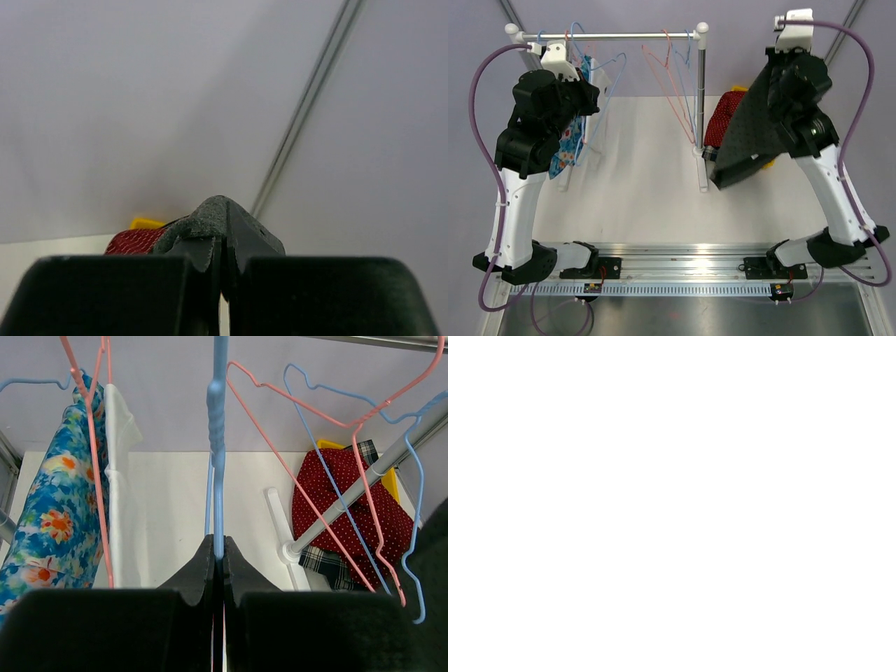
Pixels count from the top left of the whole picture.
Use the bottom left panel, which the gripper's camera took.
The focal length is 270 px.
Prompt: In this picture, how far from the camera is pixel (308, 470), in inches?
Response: Its depth is about 29.6 in.

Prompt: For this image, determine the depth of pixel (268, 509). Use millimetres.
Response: Roughly 732 mm from the viewpoint.

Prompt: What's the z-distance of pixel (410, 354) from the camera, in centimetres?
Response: About 60.2 cm from the camera.

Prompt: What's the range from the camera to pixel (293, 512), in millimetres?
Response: 731 mm, roughly.

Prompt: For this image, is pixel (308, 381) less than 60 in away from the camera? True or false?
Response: true

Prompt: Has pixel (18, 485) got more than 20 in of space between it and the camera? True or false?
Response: true

